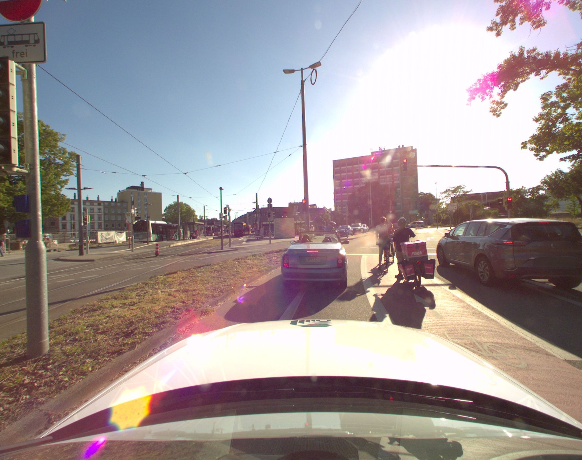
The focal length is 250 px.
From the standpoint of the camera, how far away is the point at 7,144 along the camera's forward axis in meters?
2.70

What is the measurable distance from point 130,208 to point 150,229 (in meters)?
15.1

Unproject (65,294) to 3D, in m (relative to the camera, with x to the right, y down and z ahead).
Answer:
(-5.77, 1.64, 6.86)

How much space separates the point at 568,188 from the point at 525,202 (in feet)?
237

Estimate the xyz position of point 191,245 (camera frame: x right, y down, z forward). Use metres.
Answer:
(-11.52, 1.70, 29.93)

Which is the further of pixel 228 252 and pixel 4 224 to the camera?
pixel 4 224

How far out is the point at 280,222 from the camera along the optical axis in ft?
114

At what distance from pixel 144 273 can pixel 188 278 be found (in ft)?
12.1

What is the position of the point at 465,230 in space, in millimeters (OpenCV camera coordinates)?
(5208, 0, 7062)

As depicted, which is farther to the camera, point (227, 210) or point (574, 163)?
point (227, 210)

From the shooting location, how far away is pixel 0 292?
7786 mm

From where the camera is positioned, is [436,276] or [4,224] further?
[4,224]

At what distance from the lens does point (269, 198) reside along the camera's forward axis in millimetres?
25058

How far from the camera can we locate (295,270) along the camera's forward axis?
5880 millimetres

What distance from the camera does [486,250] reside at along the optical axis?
18.8 ft

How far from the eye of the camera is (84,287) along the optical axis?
767 centimetres

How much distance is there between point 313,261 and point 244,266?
3889 mm

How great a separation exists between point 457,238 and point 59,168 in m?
60.9

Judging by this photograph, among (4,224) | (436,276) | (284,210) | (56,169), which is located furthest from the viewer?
(284,210)

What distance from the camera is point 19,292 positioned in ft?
24.6

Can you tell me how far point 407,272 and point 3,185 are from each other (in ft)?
166

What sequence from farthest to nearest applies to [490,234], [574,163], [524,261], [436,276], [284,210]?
[284,210], [574,163], [436,276], [490,234], [524,261]

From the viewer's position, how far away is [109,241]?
37.8m
